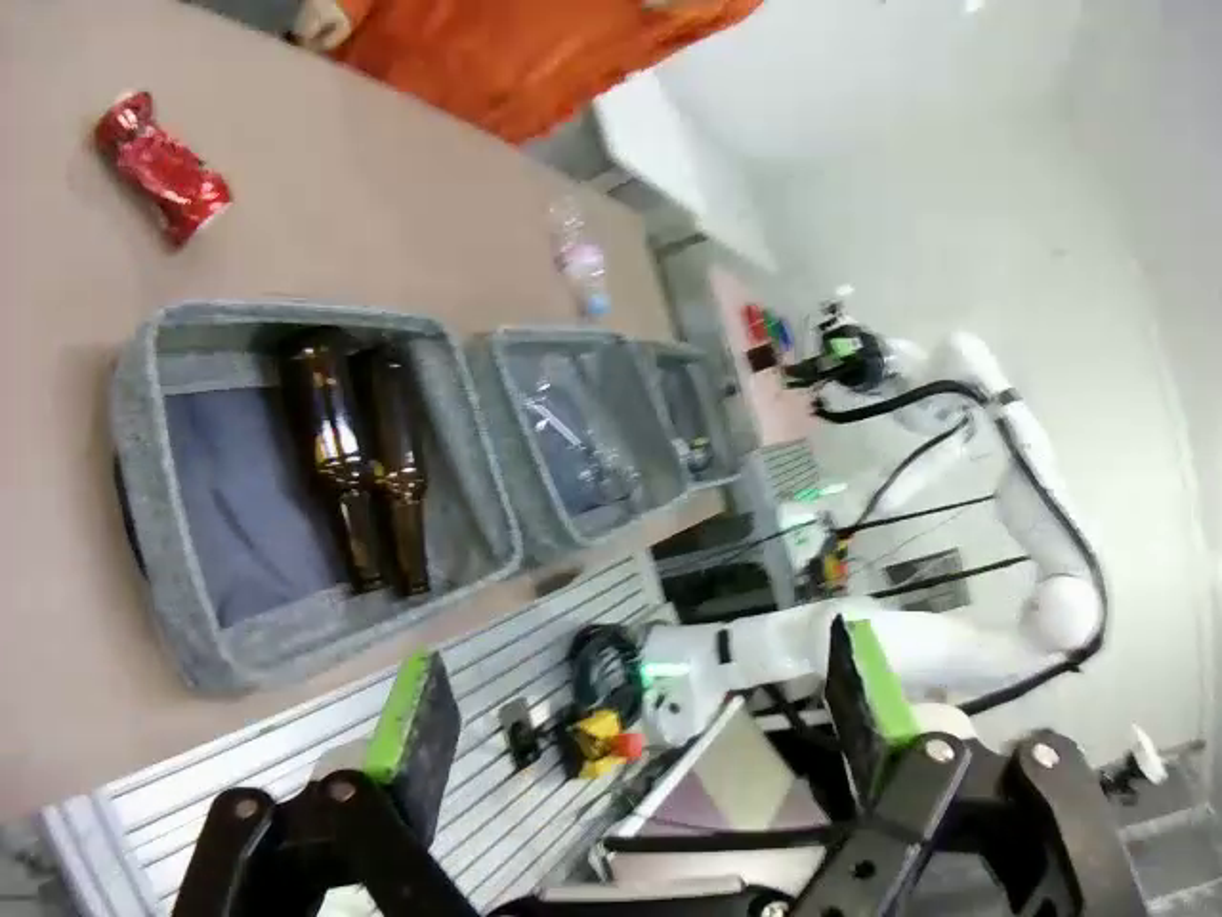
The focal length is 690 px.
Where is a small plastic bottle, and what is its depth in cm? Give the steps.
Position in the image: (579, 256)
Endpoints: (558, 269), (601, 247)
Apparent span = sqrt((601 - 558)^2 + (269 - 247)^2) = 48 px
Actual span: about 6.8 cm
Depth = focal length * actual span / apparent span = 690 * 6.8 / 48 = 97.8 cm
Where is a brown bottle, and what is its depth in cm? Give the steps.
Position in the image: (388, 390)
Endpoints: (378, 349), (429, 586)
Apparent span = sqrt((429 - 378)^2 + (586 - 349)^2) = 242 px
Actual span: about 18.9 cm
Depth = focal length * actual span / apparent span = 690 * 18.9 / 242 = 53.9 cm
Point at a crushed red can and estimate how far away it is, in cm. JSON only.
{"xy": [188, 191], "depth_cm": 38.9}
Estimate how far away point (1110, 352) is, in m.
2.924
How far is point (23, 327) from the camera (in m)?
0.302
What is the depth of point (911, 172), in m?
3.337
